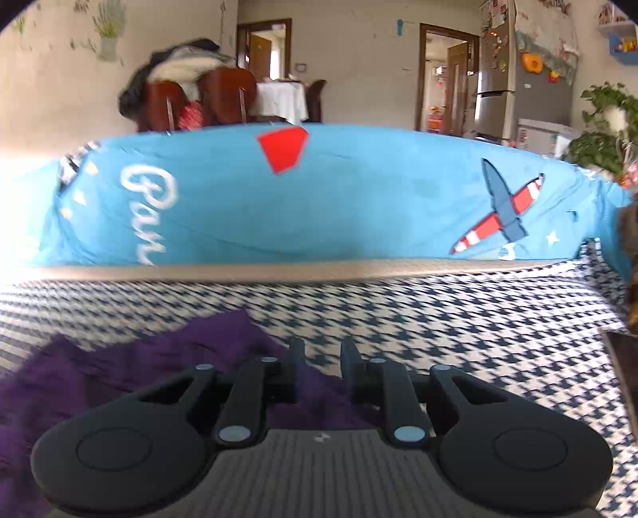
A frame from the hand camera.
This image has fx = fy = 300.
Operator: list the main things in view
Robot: gripper, patterned cover, blue printed fabric, purple cloth, fridge, chairs, table, plants, doorways
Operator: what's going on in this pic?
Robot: A black gripper is over a black-and-white patterned cover with a purple cloth on it, with a long blue printed cushion behind and a room with a table, doorways and a fridge beyond.
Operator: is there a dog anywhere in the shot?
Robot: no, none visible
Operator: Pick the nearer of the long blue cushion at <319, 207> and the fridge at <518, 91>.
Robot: the long blue cushion
